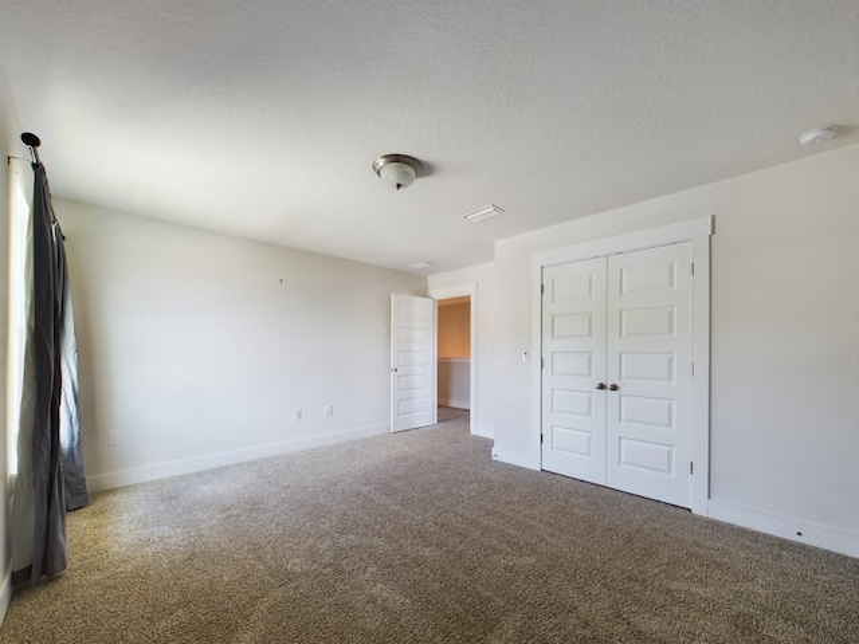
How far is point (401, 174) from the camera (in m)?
2.418
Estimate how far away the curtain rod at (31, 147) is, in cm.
181.3
